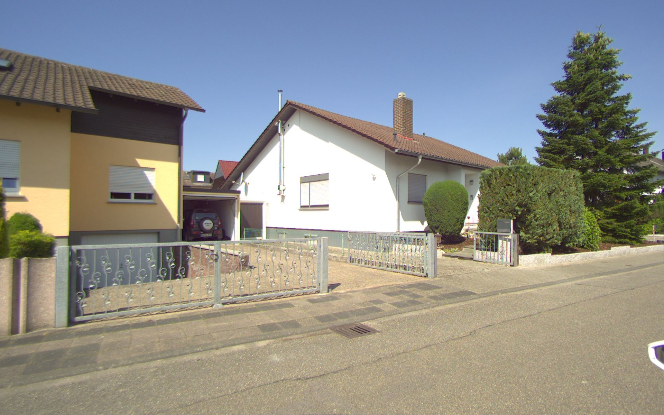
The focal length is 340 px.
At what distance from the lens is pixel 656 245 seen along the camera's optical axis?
15.4m

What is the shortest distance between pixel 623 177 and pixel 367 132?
477 inches

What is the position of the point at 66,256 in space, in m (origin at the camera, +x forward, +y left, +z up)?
(4.59, 3.61, -0.60)

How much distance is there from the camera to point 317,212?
1695cm

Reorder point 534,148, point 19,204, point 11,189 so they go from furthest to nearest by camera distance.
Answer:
point 534,148, point 11,189, point 19,204

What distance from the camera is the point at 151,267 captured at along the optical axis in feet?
44.0

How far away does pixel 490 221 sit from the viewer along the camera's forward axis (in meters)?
11.1

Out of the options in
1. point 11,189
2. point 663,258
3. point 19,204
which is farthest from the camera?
point 663,258

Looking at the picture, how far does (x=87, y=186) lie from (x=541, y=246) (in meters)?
15.6

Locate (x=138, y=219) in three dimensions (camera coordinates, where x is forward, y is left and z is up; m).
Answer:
(12.82, 7.38, -0.34)

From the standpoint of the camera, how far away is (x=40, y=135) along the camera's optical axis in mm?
8653

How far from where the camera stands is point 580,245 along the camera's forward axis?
485 inches

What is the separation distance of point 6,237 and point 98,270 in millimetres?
7033

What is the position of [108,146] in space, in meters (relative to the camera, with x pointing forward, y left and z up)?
(12.18, 8.10, 2.19)

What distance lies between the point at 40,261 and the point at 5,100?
646 cm

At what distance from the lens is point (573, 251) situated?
11.9m

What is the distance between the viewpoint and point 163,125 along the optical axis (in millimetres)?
13308

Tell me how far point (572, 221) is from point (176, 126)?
14.9 metres

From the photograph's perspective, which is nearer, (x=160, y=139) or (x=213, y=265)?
(x=213, y=265)

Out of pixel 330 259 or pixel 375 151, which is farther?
pixel 375 151

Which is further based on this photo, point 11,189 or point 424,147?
point 424,147

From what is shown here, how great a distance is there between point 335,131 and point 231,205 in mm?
6028

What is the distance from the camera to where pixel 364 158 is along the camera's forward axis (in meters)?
14.4
